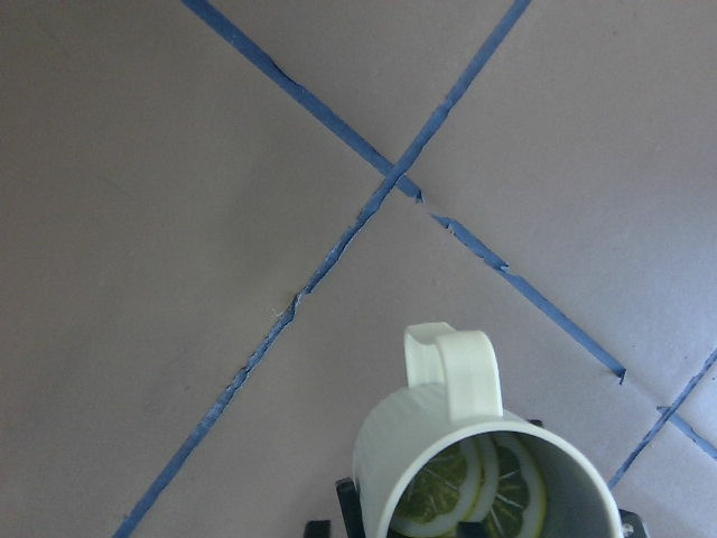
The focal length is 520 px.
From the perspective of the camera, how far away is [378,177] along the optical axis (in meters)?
0.362

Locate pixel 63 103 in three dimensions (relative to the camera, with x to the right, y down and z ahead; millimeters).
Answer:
(-168, -96, 295)

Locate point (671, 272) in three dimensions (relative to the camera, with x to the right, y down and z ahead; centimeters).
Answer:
(28.3, 0.1, 47.1)

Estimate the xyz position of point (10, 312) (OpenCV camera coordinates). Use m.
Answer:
(-0.212, 0.024, 0.316)

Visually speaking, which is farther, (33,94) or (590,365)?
(590,365)

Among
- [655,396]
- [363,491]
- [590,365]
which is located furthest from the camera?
[655,396]

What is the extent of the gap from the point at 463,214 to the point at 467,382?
0.231m

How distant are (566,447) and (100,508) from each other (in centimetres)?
33.4

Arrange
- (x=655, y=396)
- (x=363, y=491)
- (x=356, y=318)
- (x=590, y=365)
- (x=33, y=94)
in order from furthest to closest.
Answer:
(x=655, y=396)
(x=590, y=365)
(x=356, y=318)
(x=33, y=94)
(x=363, y=491)

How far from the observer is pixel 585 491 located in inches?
7.19

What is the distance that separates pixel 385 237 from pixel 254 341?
0.119m

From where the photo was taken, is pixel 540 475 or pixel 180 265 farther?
pixel 180 265

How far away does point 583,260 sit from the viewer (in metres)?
0.437

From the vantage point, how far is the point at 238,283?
35.4cm

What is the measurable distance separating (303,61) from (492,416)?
9.76 inches

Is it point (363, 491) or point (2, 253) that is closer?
point (363, 491)

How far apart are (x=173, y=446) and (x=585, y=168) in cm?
37.6

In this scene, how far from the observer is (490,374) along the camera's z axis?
0.589 ft

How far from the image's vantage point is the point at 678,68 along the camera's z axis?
16.17 inches

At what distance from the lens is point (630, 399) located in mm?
503

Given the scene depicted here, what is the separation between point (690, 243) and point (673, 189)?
5.9 centimetres

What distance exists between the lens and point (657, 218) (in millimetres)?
447

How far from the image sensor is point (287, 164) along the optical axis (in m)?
0.342
